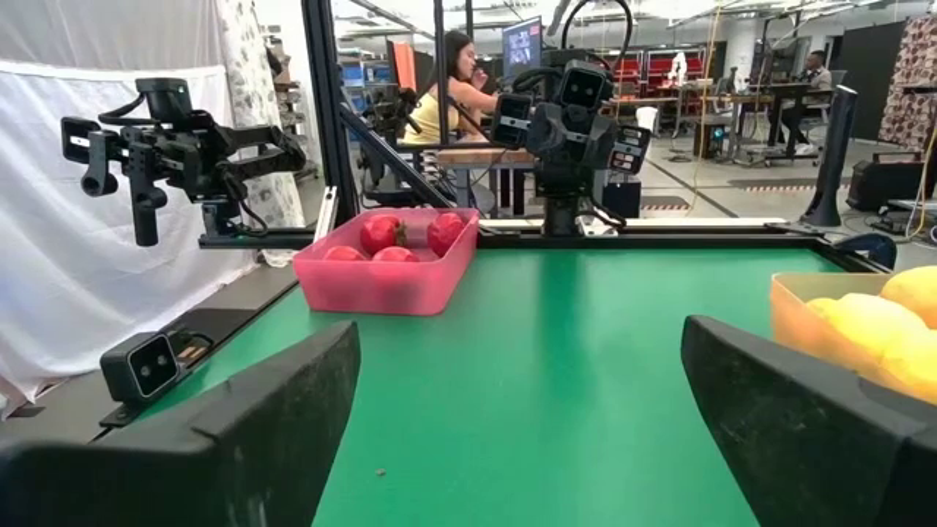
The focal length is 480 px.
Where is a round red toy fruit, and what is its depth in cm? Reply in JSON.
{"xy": [447, 226], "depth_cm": 71.9}
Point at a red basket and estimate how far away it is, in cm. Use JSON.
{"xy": [388, 287], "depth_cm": 54.7}
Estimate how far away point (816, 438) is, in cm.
6.9
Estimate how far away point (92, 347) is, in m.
2.40
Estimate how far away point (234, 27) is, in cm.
328.3
